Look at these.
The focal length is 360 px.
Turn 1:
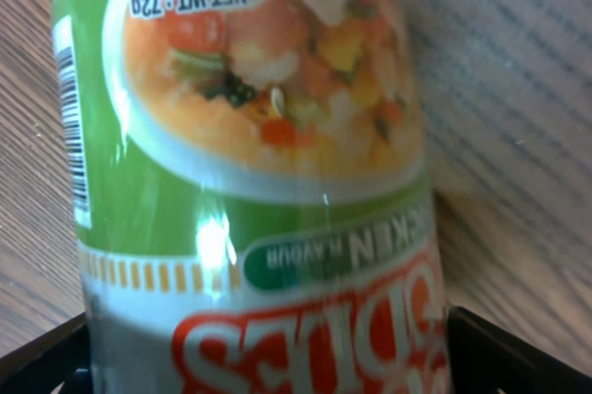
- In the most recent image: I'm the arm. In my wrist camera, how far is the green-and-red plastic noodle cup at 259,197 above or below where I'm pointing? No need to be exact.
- Up 2 in
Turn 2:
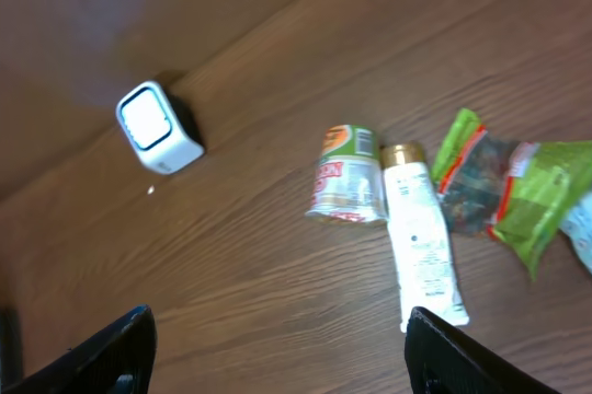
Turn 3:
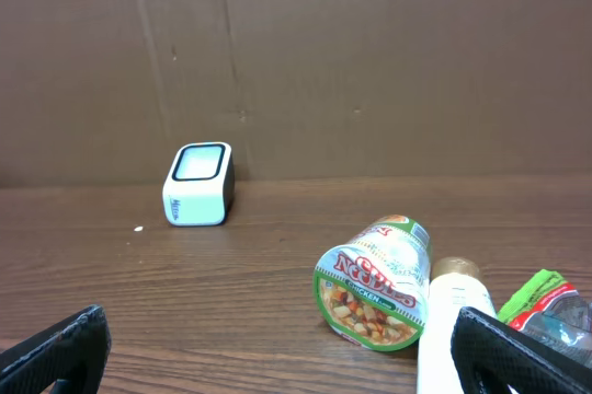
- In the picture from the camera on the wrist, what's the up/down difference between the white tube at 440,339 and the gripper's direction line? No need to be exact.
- Down 5 in
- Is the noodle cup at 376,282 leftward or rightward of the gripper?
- Right
